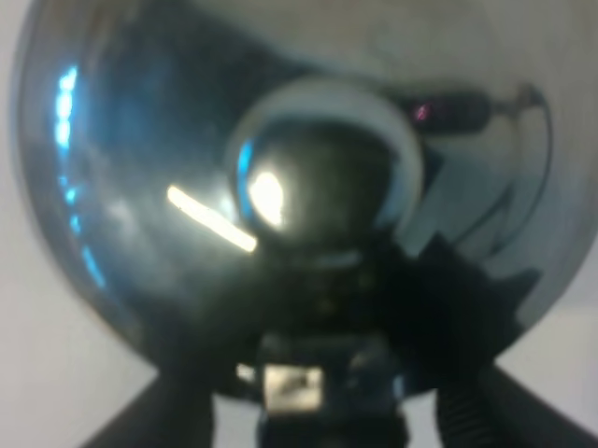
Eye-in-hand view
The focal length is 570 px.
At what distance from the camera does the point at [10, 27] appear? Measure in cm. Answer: around 18.3cm
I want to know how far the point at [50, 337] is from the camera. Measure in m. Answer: around 0.197m
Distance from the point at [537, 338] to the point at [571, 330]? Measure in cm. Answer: around 1.3cm
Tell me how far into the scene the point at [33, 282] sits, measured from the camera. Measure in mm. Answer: around 194mm
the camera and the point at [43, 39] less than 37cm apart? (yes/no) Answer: yes
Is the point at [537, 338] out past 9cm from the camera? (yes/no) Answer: yes
